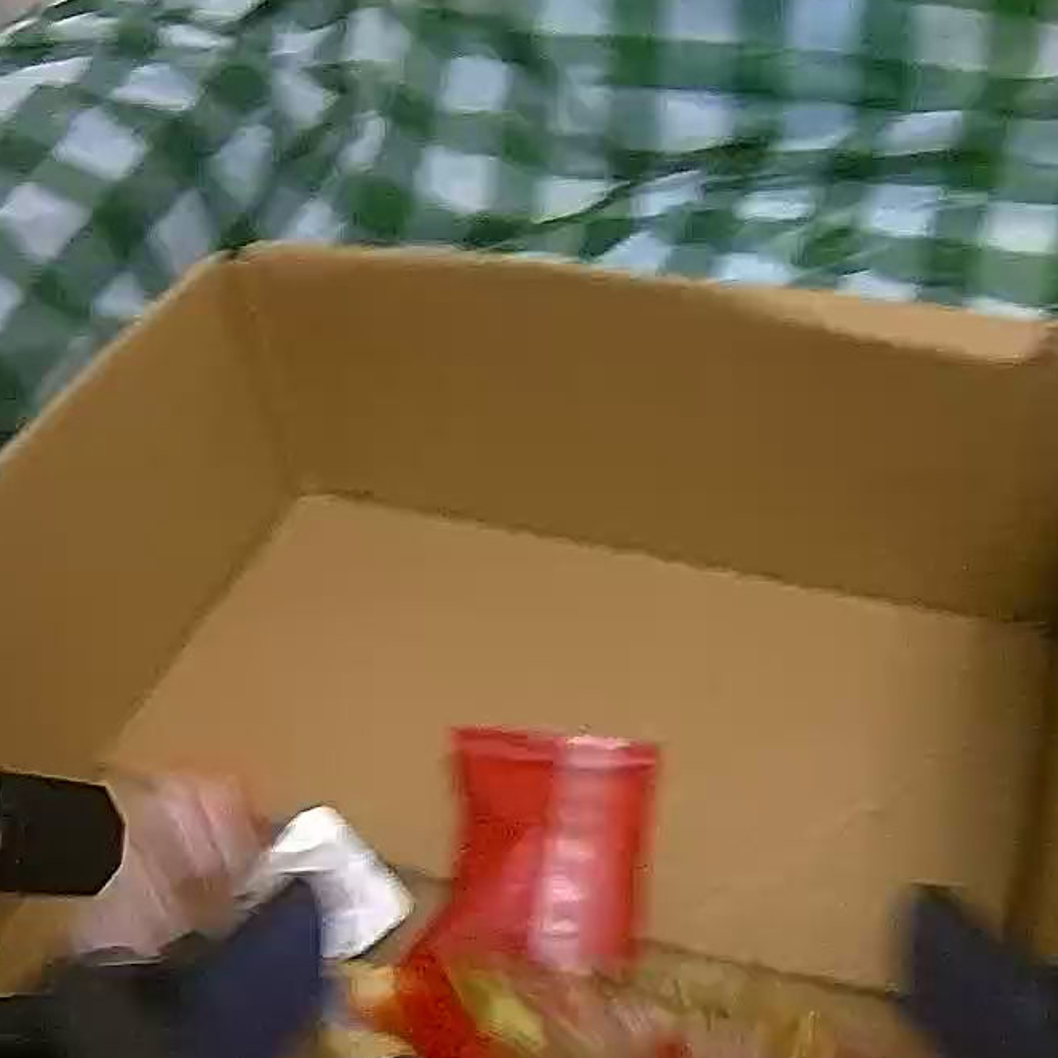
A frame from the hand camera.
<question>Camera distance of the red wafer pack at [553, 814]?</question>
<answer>The camera is 0.297 metres from the red wafer pack at [553, 814].</answer>
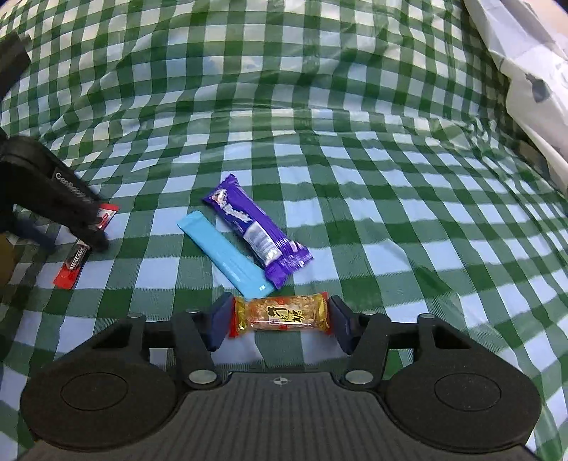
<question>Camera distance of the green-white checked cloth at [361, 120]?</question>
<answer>The camera is 0.373 metres from the green-white checked cloth at [361, 120].</answer>
